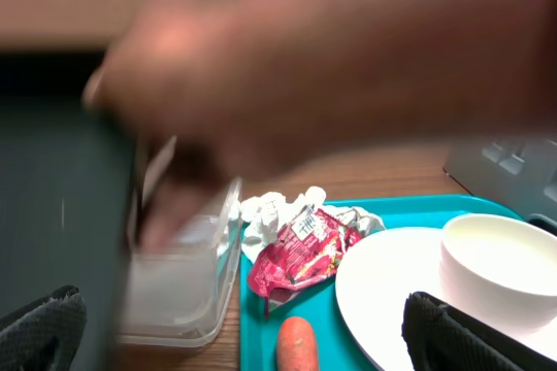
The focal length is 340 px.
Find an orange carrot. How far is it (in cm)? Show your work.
Location: (296, 345)
Endpoints: (277, 344), (316, 344)
Size in the image = 316 − 277 = 39 px
Actual size ≈ 2.7 cm
Distance from the camera = focal length × actual size ÷ size in the image = 340 × 2.7 ÷ 39 = 23.5 cm
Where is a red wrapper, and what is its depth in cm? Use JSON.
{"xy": [301, 253], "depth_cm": 32.2}
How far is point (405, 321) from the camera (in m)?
0.096
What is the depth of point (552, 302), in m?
0.182
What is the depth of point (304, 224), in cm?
34.4
